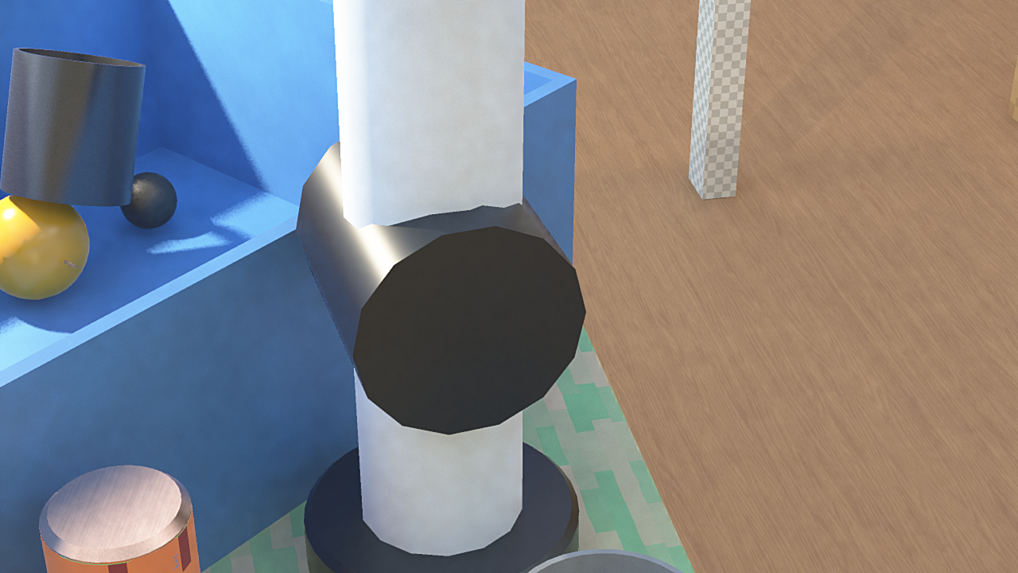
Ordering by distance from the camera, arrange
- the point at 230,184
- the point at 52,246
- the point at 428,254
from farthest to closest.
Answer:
the point at 230,184 → the point at 52,246 → the point at 428,254

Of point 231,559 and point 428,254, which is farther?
point 231,559

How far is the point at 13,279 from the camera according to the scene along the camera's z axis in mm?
1077

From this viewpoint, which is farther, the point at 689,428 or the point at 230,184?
the point at 689,428

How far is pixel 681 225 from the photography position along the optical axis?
2806 millimetres

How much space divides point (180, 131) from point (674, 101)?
2.027m

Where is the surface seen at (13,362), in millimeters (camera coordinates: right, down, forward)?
(-307, 47, 1051)

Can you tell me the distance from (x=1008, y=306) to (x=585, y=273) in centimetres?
65.2

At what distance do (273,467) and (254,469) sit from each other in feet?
0.046

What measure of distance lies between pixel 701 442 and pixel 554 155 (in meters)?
1.336

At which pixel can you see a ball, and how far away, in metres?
[150, 200], 1.168 metres

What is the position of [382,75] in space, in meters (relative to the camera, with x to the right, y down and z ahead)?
(-0.054, -0.089, 0.714)

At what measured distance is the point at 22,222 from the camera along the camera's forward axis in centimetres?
107.1

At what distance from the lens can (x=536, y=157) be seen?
1.003 meters

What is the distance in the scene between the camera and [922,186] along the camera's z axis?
2921 millimetres

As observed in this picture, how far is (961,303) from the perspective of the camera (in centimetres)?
259.9

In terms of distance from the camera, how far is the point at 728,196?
2882mm

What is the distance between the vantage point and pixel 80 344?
0.767 m
